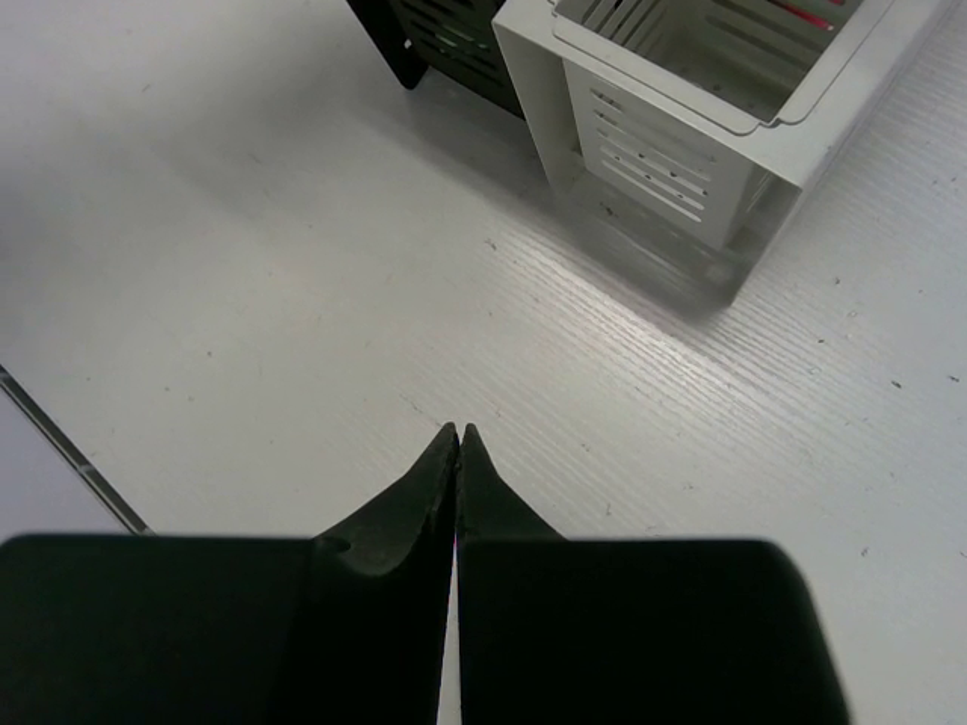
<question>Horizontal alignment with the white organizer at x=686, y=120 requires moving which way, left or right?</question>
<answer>right</answer>
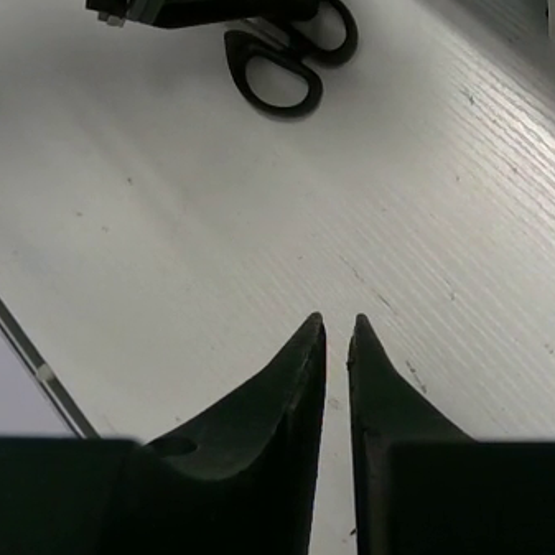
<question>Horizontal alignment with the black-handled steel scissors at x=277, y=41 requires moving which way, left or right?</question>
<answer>left</answer>
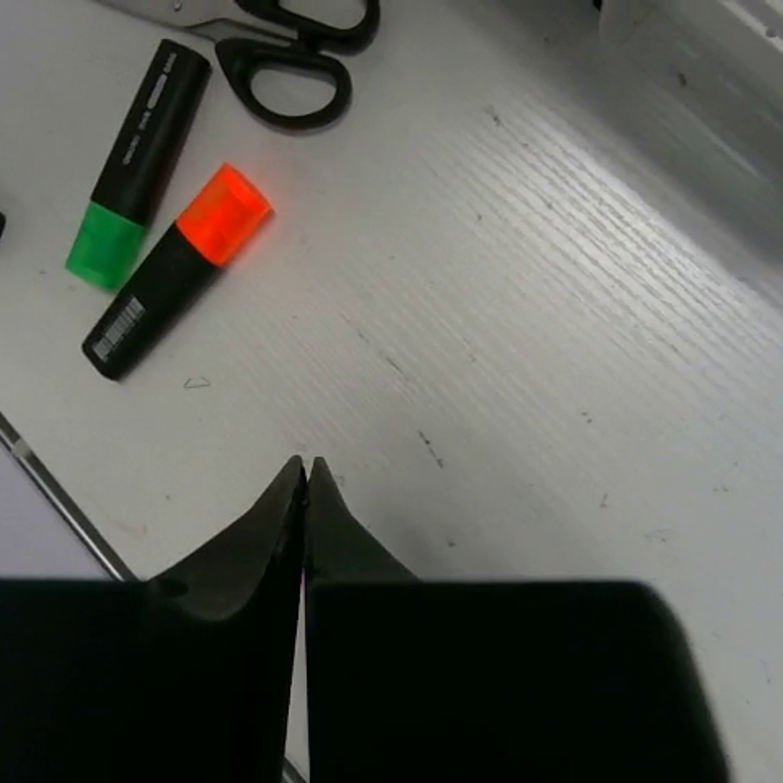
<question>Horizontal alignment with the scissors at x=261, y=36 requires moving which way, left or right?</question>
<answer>left</answer>
